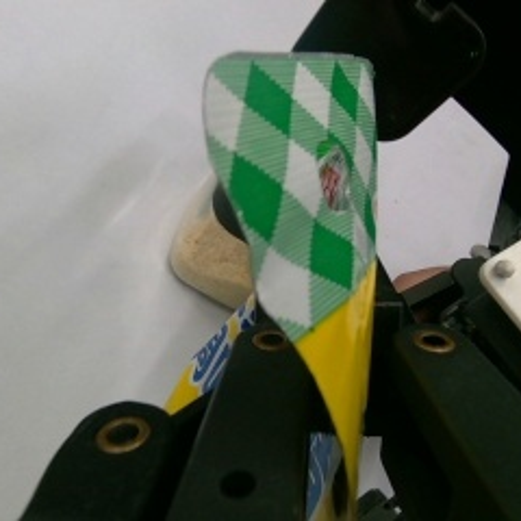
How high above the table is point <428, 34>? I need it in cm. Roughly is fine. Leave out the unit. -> 15
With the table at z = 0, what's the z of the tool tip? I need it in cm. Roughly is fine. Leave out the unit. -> 16
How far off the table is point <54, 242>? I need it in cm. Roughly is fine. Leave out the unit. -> 0
